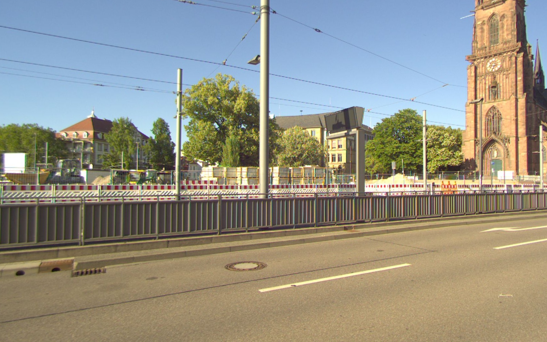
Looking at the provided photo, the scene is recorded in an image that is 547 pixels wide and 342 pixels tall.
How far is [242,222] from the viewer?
857 cm

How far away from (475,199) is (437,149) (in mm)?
69888

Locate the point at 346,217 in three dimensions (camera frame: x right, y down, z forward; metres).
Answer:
(2.22, 1.36, 10.07)

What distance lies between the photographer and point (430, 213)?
11.9m

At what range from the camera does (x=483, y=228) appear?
10044mm

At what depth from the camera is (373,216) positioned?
10569 millimetres

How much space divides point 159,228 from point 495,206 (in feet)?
44.9

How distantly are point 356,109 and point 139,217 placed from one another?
23.1 feet

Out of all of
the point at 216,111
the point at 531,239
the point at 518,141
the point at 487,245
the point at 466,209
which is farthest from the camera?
the point at 518,141

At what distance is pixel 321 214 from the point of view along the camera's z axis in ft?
31.3

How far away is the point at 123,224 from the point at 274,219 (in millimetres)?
3606

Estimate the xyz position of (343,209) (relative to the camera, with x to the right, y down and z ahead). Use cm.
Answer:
(214, 112, 1000)

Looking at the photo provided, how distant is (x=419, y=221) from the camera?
11095 millimetres

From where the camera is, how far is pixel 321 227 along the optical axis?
30.9 feet

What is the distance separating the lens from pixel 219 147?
60.7 metres

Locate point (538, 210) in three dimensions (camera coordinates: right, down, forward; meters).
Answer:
(12.39, 1.80, 15.01)

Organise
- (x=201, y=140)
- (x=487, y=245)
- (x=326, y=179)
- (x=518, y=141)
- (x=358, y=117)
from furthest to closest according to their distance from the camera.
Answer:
(x=518, y=141), (x=201, y=140), (x=326, y=179), (x=358, y=117), (x=487, y=245)

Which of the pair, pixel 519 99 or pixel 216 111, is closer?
pixel 216 111

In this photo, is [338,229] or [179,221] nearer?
[179,221]

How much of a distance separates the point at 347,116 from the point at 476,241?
5091mm

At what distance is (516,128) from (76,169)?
89.6 m

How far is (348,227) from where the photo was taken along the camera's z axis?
9912mm
